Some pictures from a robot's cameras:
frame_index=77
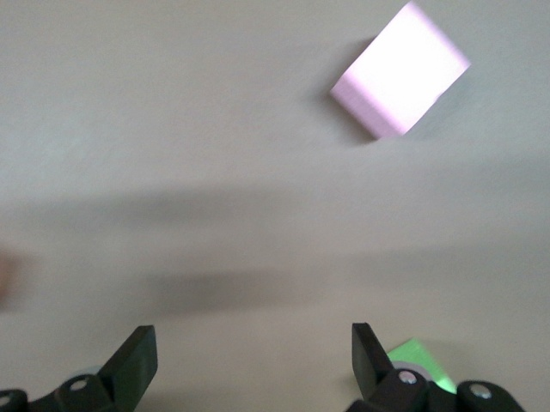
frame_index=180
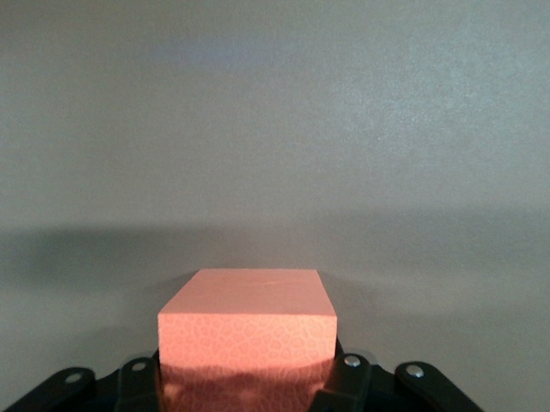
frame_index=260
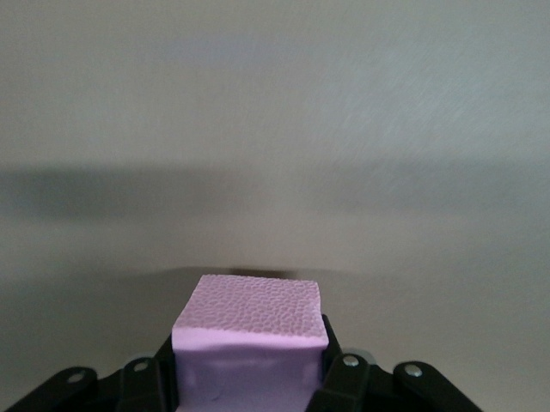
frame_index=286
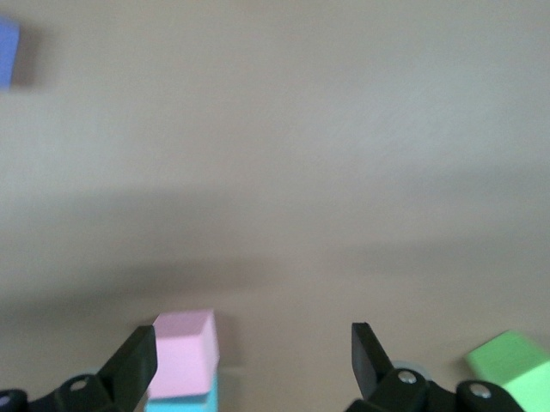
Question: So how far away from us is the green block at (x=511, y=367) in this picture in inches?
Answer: ~14.0 inches.

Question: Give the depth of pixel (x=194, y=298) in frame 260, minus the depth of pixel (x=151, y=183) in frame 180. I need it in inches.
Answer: -1.0 inches.

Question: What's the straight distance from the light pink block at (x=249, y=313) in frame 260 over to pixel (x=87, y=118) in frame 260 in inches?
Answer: ~5.5 inches.

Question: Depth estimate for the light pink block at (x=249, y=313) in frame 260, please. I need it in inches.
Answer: ~5.2 inches.

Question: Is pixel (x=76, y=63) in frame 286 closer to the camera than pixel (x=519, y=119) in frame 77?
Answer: No.

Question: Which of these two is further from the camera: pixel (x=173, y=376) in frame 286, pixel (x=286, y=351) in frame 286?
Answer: Pixel (x=286, y=351) in frame 286.

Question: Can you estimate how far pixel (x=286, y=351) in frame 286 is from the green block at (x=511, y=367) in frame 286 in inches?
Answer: ~9.6 inches.

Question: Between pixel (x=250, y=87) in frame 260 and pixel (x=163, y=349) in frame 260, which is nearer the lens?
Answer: Pixel (x=163, y=349) in frame 260.

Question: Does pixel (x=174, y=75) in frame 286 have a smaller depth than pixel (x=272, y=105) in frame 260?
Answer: No.

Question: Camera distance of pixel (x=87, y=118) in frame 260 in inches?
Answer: ~7.1 inches.

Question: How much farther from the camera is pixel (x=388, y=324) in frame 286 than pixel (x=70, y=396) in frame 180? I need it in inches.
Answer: 11.7 inches.

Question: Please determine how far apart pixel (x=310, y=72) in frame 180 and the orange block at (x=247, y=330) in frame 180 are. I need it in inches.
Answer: ~4.7 inches.

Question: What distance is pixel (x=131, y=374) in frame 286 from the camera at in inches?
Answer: ~4.9 inches.

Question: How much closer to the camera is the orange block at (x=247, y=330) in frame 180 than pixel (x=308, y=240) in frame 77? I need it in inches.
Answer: 7.6 inches.

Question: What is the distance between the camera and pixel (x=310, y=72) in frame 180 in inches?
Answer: ~6.3 inches.

